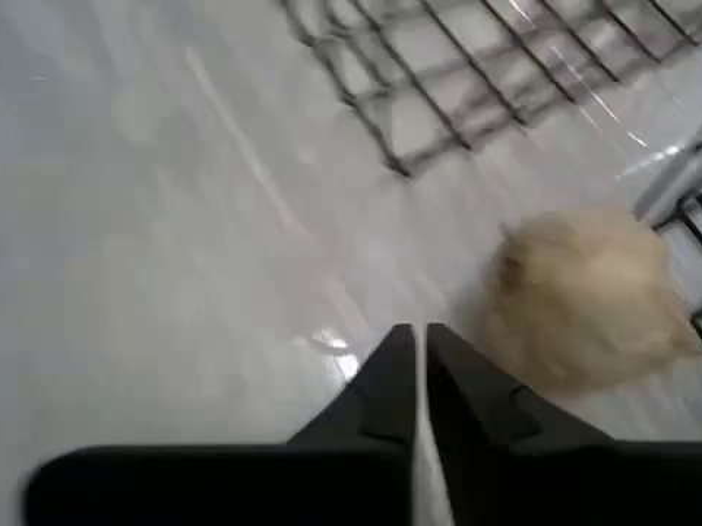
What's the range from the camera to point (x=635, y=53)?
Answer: About 20.2 centimetres.
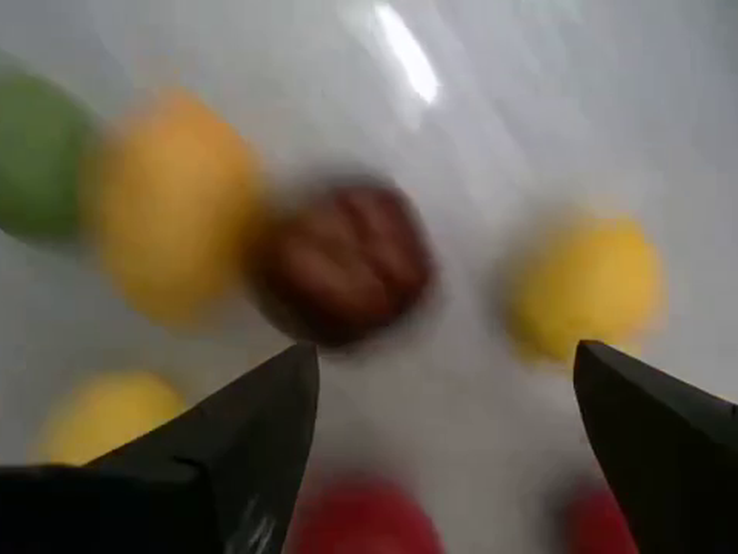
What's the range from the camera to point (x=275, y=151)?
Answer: About 21.2 centimetres.
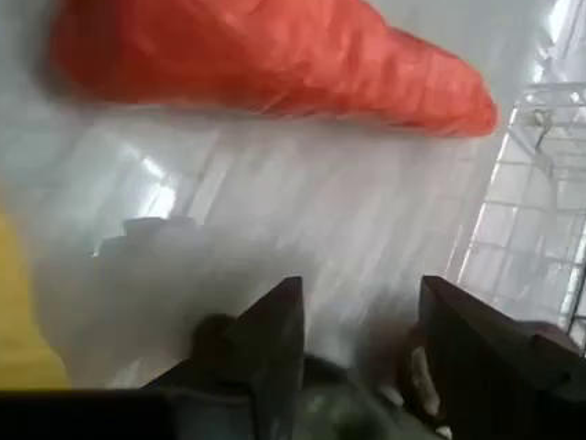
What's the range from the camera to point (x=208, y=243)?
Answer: About 12.3 centimetres.
